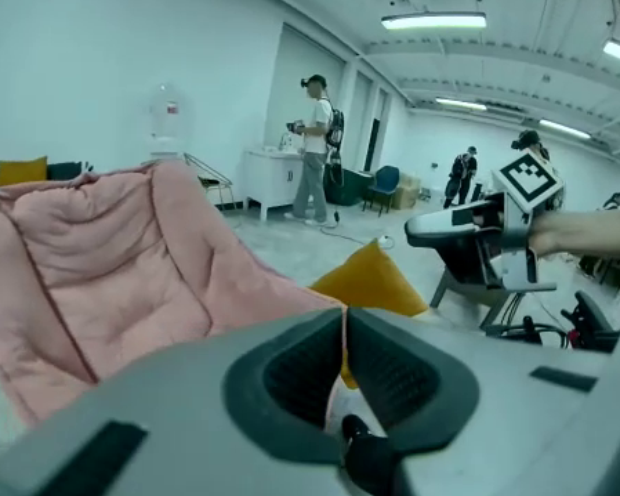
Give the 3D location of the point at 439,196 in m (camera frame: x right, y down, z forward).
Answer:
(3.178, -1.173, 4.358)

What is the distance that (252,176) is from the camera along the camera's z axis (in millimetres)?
2358

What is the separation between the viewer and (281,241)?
2.04 metres

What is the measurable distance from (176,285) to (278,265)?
3.677 feet

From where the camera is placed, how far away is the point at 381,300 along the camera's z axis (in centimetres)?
83.8

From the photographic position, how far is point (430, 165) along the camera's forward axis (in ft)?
13.95

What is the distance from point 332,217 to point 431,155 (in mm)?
3478

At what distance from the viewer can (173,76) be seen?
1.36 meters

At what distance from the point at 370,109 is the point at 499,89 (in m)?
2.71

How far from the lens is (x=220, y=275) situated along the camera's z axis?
580 millimetres

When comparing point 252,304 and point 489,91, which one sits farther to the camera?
point 489,91

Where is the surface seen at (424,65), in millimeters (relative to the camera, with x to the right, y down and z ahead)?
(2012, -3255, 2467)

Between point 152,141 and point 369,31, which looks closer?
point 152,141

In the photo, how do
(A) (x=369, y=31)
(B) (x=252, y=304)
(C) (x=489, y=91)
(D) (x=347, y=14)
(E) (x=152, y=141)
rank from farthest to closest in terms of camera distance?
(C) (x=489, y=91) > (A) (x=369, y=31) > (D) (x=347, y=14) > (E) (x=152, y=141) > (B) (x=252, y=304)

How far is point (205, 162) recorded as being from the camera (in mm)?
2025

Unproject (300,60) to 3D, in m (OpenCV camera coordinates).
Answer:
(-0.233, -2.612, 2.206)

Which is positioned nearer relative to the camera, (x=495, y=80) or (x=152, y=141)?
(x=152, y=141)

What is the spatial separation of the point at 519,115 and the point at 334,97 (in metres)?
4.04

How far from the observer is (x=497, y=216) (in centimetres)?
17.0

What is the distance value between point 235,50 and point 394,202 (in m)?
3.42

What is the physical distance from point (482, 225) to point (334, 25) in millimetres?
3535

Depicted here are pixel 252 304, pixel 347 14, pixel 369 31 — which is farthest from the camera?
pixel 369 31

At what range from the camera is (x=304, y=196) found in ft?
7.93
